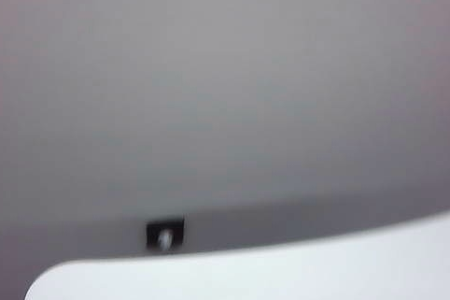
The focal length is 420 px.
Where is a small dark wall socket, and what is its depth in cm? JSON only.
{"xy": [162, 233], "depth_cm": 96.0}
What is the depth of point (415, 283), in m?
0.525
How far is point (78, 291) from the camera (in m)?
0.472
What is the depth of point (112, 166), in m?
0.824
